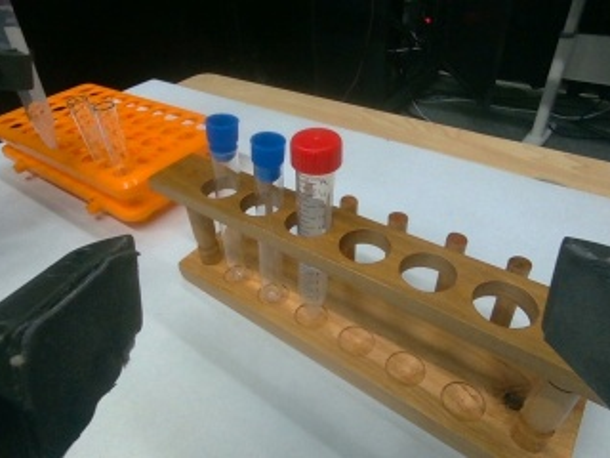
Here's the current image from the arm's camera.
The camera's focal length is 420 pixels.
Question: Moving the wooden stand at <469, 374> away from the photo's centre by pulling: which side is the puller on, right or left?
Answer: right

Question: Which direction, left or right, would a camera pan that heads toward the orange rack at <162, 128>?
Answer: left

